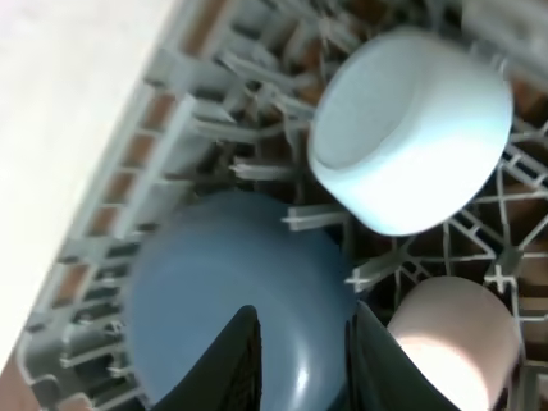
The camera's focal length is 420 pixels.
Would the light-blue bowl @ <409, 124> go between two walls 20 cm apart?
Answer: Yep.
